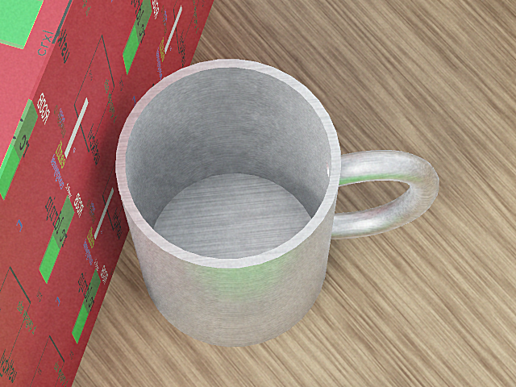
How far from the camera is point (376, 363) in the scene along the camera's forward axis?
1.664ft

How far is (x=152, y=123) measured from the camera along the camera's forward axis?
0.453 metres

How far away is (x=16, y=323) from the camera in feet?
1.313

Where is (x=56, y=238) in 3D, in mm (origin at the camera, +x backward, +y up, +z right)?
(-417, -14, -62)

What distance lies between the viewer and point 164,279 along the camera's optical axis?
454 mm

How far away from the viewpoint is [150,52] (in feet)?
1.547

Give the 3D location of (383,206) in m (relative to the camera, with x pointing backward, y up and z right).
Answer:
(-0.495, -0.005, 0.046)

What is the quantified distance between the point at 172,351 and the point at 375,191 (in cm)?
10.1

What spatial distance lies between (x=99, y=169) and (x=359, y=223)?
104 millimetres

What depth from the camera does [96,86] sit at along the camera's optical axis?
0.412m

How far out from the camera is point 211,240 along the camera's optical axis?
0.520 meters

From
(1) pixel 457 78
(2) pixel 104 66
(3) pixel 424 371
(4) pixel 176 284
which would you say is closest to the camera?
(2) pixel 104 66

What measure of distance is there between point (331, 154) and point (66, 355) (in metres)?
0.124

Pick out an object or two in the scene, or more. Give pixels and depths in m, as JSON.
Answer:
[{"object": "mug", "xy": [246, 197], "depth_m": 0.526}]

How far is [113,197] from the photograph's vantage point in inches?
18.91

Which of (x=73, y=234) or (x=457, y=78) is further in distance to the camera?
(x=457, y=78)

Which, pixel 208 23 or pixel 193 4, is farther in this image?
pixel 208 23

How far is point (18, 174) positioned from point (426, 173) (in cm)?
15.2
